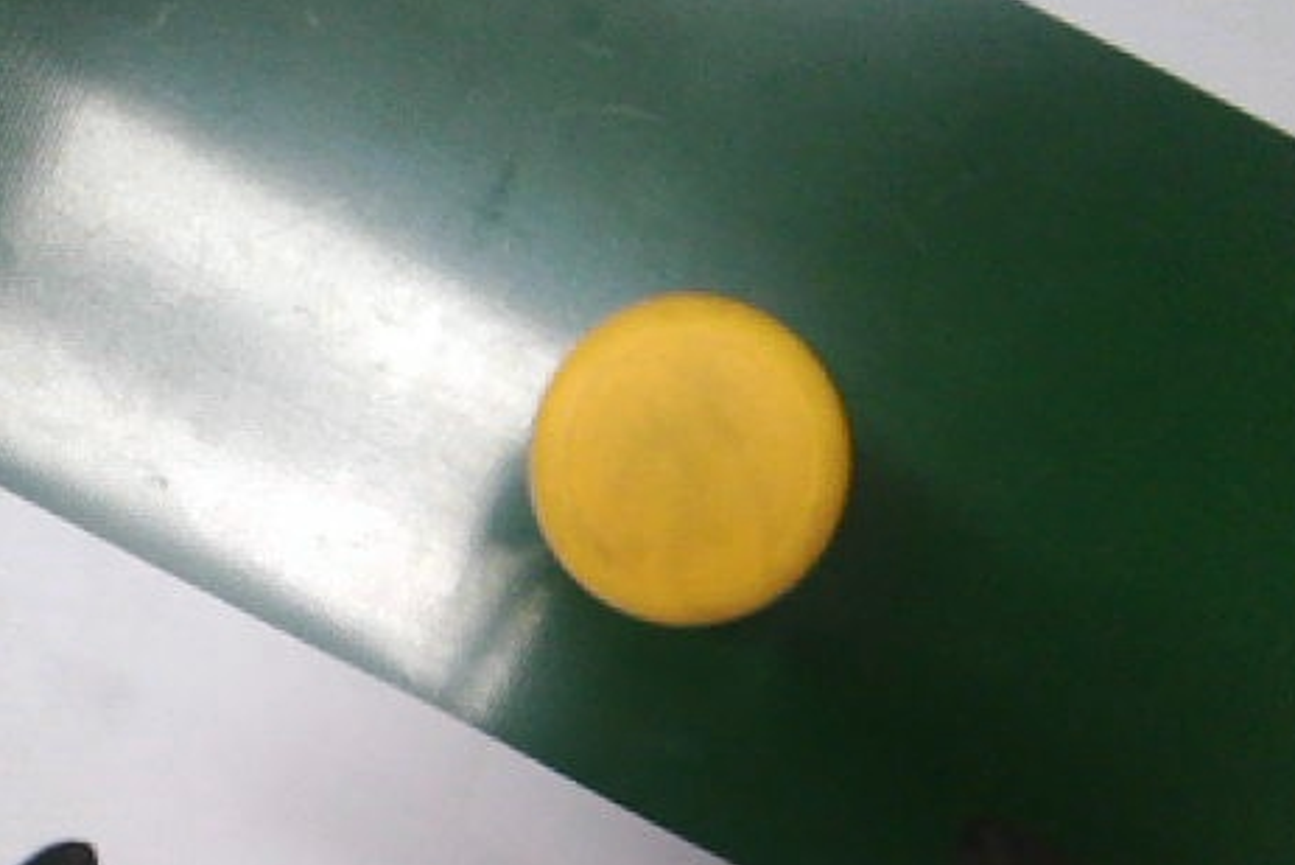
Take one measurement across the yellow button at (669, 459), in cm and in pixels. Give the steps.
Actual size: about 4.1 cm
Edge pixels: (532, 459), (851, 459)
Size in pixels = 851 - 532 = 319 px
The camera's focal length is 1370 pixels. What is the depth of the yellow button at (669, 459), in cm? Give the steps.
Distance from the camera = focal length * actual size / size in pixels = 1370 * 4.1 / 319 = 17.6 cm
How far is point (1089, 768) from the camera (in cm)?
23.3
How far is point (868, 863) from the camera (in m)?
0.237
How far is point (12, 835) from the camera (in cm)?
31.8
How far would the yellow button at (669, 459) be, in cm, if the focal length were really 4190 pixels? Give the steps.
Distance from the camera = focal length * actual size / size in pixels = 4190 * 4.1 / 319 = 53.9 cm
